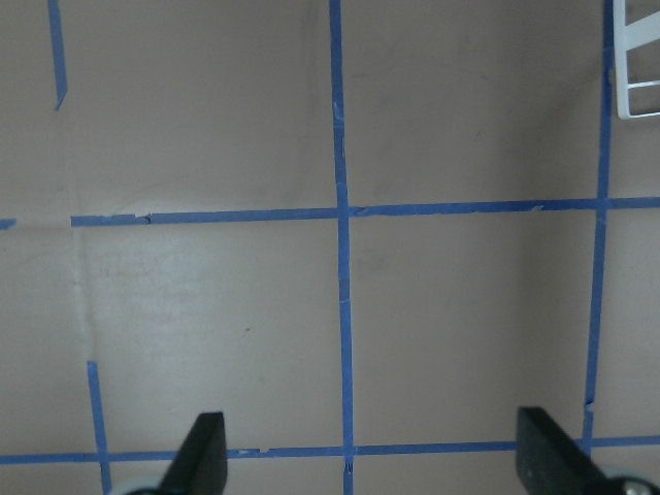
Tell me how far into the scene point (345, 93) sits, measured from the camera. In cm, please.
42.2 cm.

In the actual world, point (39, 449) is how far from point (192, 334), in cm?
20.2 cm.

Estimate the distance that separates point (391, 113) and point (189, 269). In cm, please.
23.5 cm.

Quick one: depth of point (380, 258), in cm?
44.7 cm.

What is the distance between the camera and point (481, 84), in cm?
42.1 cm.

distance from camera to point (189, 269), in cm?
44.8 cm.

